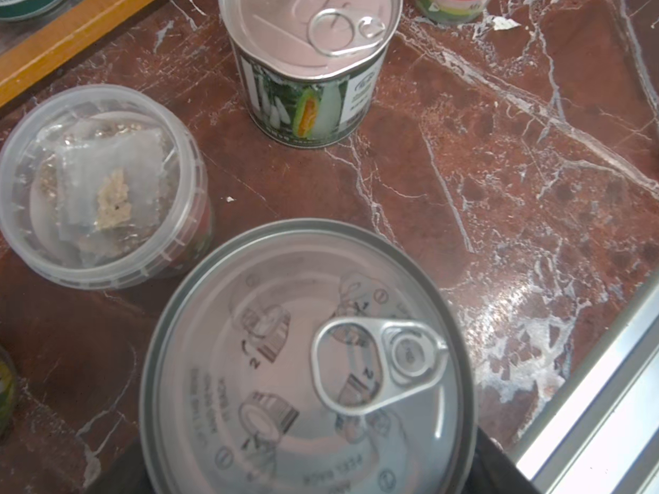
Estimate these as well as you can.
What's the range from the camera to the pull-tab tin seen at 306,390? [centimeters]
Approx. 8.4 centimetres

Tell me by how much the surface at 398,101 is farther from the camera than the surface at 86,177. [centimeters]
Approx. 8.2 centimetres

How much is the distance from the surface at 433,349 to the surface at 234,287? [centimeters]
Approx. 5.0 centimetres

